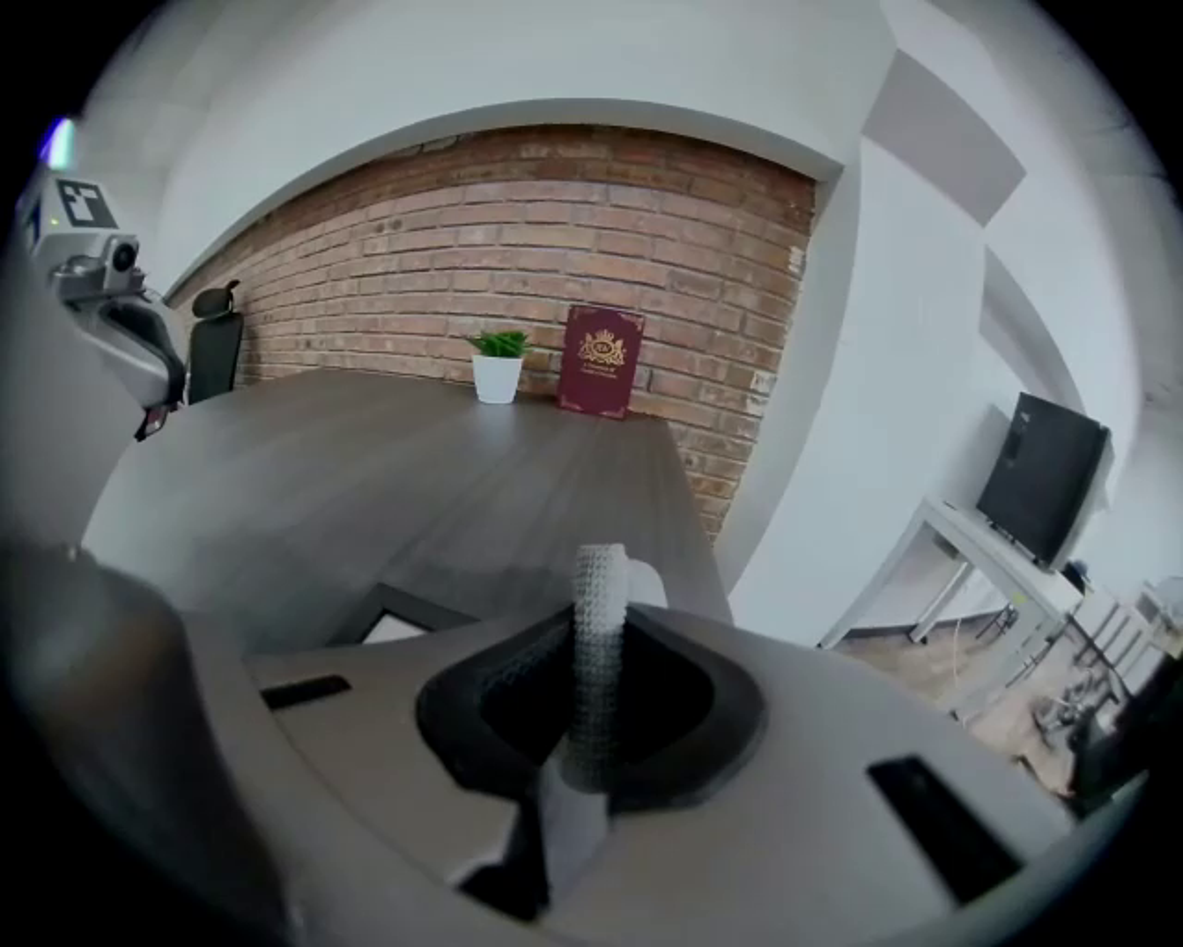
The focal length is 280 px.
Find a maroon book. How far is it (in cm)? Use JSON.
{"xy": [601, 343], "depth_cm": 53.8}
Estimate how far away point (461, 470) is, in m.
0.30
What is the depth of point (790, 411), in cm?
52.2
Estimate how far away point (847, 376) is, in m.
0.40
